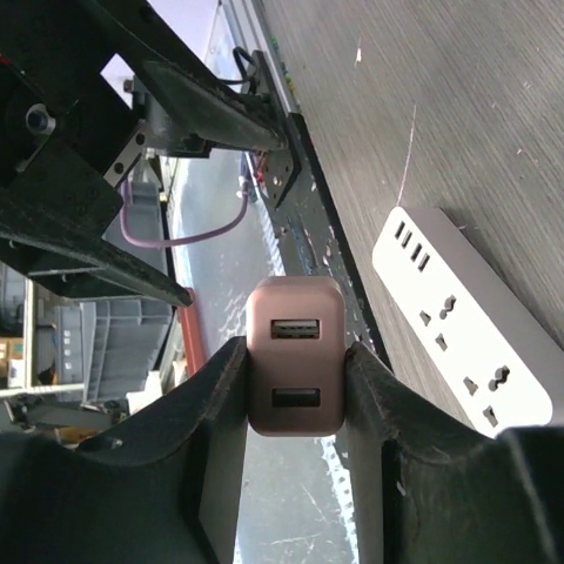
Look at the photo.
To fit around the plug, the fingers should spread 24 mm.
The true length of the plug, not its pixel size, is 41 mm.
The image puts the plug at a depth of 128 mm.
